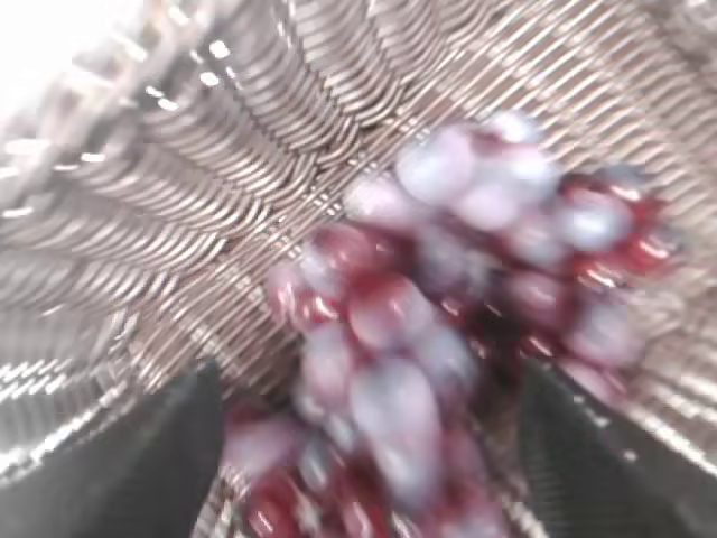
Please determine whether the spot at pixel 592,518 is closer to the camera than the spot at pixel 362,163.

Yes.

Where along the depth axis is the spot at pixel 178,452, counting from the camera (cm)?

9.6 cm.

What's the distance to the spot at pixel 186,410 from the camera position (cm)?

9.8 cm.

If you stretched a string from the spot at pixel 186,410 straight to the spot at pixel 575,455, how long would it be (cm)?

6.7 cm.

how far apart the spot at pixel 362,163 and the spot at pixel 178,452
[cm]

12.7 cm.

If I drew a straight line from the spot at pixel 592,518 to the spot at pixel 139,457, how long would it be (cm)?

7.0 cm.

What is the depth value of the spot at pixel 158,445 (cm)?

8.8 cm.

